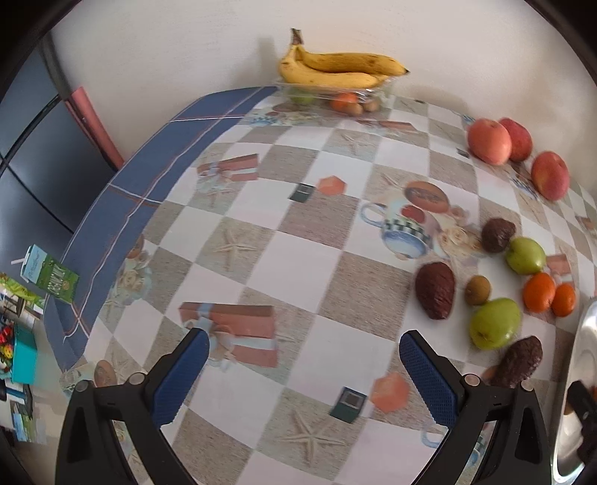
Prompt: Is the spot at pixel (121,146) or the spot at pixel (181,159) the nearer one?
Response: the spot at pixel (181,159)

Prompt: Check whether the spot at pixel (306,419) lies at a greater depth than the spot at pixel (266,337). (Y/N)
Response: N

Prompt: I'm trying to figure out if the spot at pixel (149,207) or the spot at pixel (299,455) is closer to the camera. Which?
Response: the spot at pixel (299,455)

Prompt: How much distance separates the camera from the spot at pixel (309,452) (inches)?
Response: 5.0 inches

